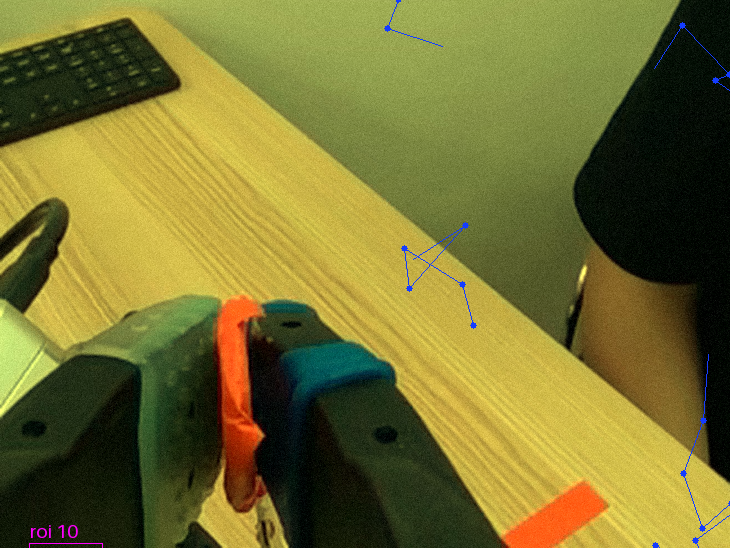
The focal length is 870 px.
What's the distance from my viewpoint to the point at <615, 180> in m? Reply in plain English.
The camera is 0.626 m from the point at <615, 180>.

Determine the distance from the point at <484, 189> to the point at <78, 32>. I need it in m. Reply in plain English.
Roughly 0.464 m in a straight line.

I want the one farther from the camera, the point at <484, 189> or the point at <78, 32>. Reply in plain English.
The farther one is the point at <484, 189>.

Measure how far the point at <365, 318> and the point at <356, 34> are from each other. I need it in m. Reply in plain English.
Looks like 0.404 m.

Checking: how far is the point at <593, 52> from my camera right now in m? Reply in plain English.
It's roughly 0.876 m from the lens.

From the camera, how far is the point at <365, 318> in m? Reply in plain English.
The depth is 0.566 m.

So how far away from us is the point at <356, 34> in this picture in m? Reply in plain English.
Roughly 0.870 m from the viewpoint.

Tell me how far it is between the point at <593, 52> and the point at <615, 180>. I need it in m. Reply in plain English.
Straight line: 0.297 m.

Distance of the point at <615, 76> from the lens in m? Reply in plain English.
Looks like 0.894 m.

